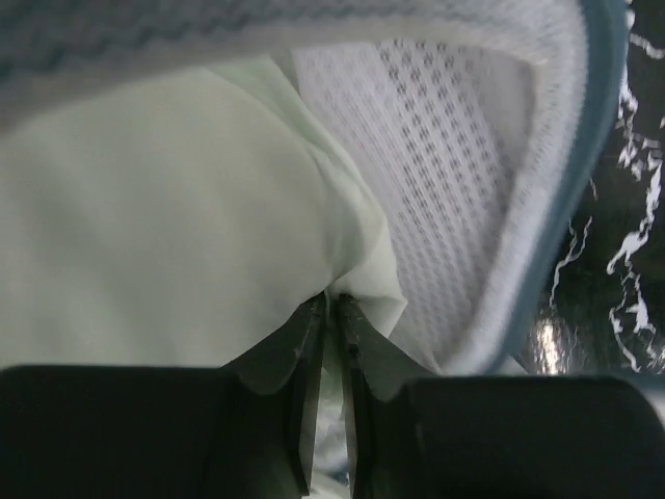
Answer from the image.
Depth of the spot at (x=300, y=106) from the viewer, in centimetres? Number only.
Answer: 14.4
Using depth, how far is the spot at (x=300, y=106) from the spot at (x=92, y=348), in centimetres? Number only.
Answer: 12.0
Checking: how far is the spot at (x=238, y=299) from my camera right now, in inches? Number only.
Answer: 6.0
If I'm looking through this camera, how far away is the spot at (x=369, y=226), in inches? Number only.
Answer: 5.9
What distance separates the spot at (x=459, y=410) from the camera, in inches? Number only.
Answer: 1.3
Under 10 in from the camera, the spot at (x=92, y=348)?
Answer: Yes
